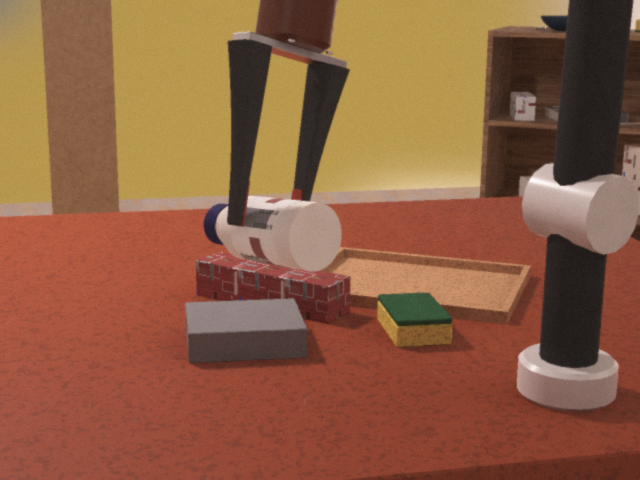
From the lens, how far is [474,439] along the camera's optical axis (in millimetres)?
842

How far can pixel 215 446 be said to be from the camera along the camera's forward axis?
82.4cm

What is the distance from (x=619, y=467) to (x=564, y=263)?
17.6 cm

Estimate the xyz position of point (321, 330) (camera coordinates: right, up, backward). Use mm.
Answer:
(2, -96, -1094)

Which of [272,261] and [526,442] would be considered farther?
[526,442]

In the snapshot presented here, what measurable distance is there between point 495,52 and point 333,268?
6.275 feet

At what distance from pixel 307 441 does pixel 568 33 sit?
40.0 cm

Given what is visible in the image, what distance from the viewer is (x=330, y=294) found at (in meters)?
1.109

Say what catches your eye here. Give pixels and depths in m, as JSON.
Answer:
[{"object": "box", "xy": [274, 283], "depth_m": 1.141}, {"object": "bottle", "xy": [279, 232], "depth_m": 0.663}]

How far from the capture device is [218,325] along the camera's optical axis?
1014mm

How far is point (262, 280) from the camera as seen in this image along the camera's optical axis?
1149 millimetres

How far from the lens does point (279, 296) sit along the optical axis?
3.743 feet

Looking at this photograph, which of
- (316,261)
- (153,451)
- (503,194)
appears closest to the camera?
(316,261)

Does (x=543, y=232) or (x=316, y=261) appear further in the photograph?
(x=543, y=232)

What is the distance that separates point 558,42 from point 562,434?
101.55 inches

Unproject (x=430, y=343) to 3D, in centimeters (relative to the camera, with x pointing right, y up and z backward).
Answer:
(11.3, -10.6, -104.9)

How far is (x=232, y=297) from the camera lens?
1.178 meters

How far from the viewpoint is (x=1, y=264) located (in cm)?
132.5
